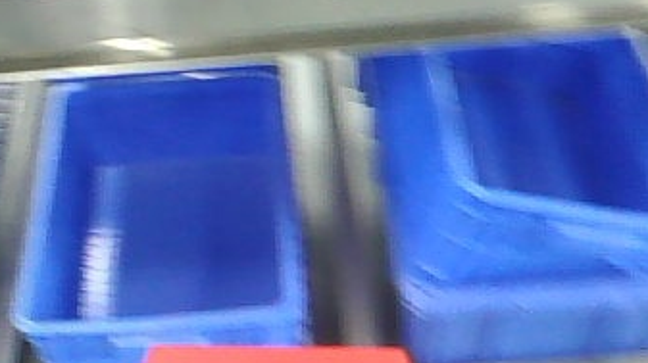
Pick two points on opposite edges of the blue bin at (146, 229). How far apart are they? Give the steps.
Actual size ≈ 32.5 cm
Edges: (26, 243), (296, 212)
Apparent size = sqrt((296 - 26)^2 + (243 - 212)^2) = 272 px
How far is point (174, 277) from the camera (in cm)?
129.9
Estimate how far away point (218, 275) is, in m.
1.293
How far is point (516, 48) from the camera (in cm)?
134.8
